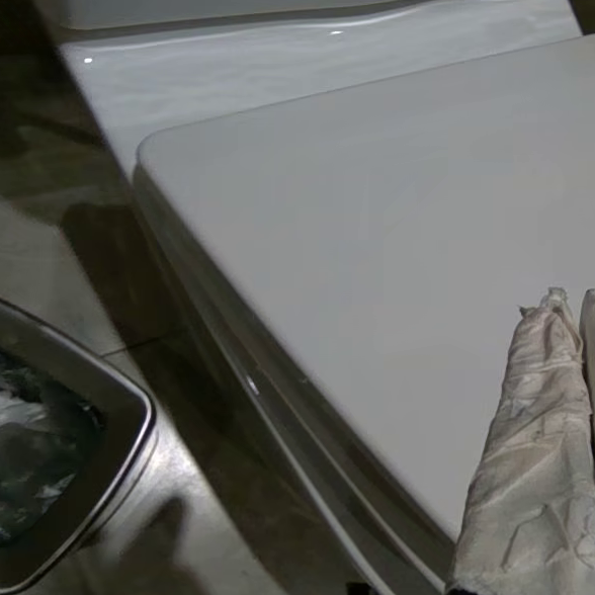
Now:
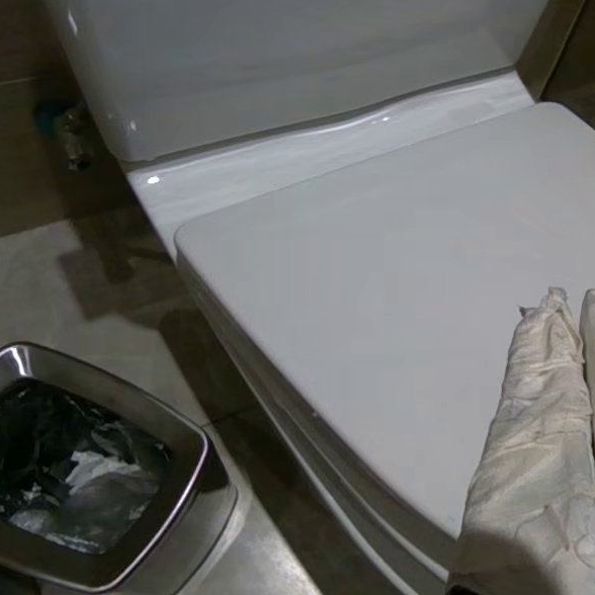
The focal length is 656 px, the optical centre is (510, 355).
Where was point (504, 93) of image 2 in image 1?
[548, 11]
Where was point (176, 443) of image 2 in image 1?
[108, 405]
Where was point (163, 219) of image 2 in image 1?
[114, 119]
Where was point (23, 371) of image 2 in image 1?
out of view
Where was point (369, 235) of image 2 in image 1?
[393, 180]
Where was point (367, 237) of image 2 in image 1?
[390, 183]
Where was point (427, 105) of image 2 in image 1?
[460, 12]
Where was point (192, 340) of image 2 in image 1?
[103, 243]
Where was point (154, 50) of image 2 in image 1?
out of view
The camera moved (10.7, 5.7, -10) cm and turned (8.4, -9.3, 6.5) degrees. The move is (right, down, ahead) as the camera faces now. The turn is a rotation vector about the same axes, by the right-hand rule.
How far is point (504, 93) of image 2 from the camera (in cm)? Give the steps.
Match in image 1: (548, 11)
Lens distortion: small
With the camera's turn undone = (548, 11) rotated by (-8.4, 9.3, -6.5) degrees = (618, 113)
Shift in x = 618 - 504 = 114 px
Pixels from centre = 618 - 510 = 108 px
Depth = (focal length * move right - pixels from centre * move ahead) / shift = (656 * 10.7 - 108 * (-10)) / 114 = (7019.2 - (-1080)) / 114 = 8099.2 / 114 = 71.0 cm
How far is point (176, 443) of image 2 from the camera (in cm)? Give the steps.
Match in image 1: (108, 405)
Lens distortion: small
With the camera's turn undone = (108, 405) rotated by (-8.4, 9.3, -6.5) degrees = (247, 533)
Shift in y = 533 - 443 = 90 px
Pixels from centre = 533 - 355 = 178 px
Depth = (focal length * move down - pixels from centre * move ahead) / shift = (656 * 5.7 - 178 * (-10)) / 90 = (3739.2 - (-1780)) / 90 = 5519.2 / 90 = 61.3 cm
